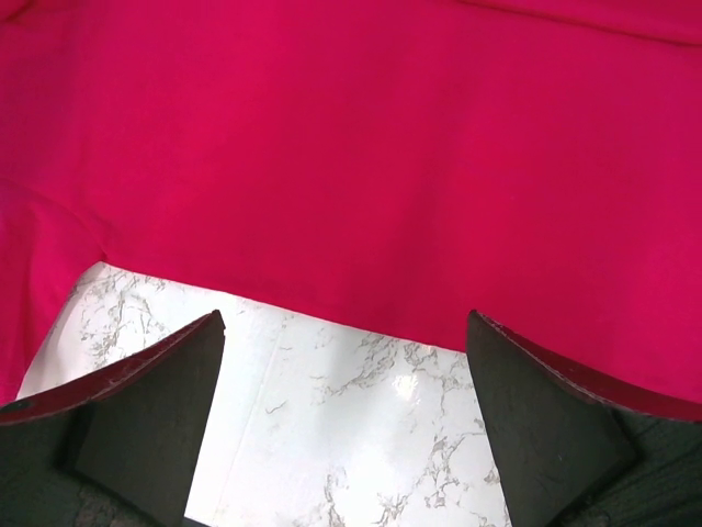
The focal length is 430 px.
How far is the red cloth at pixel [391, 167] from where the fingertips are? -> about 14.3 centimetres
